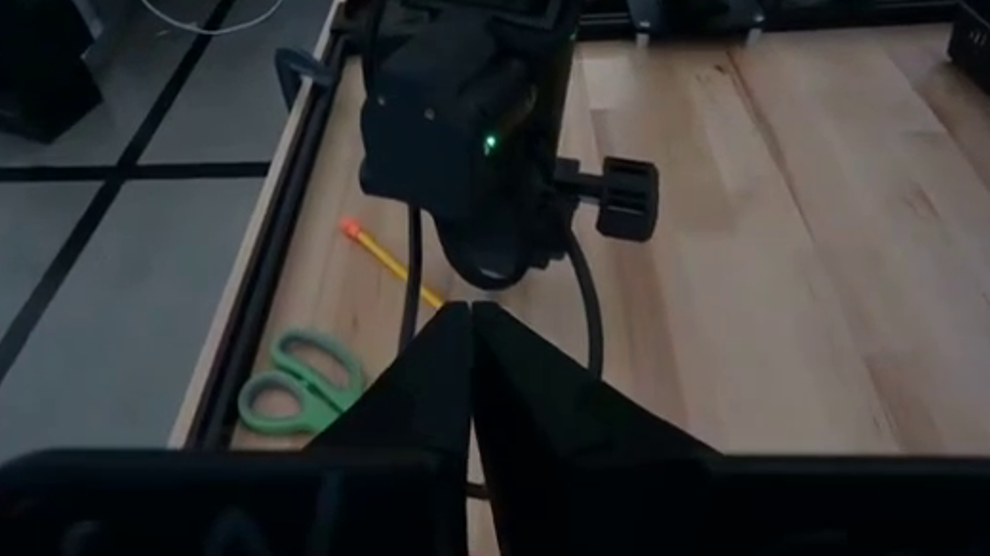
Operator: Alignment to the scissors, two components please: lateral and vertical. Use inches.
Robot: 2.8 in to the left, 6.9 in down
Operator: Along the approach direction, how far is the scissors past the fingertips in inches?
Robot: approx. 9.0 in
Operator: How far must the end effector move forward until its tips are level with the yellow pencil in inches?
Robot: approx. 14.3 in
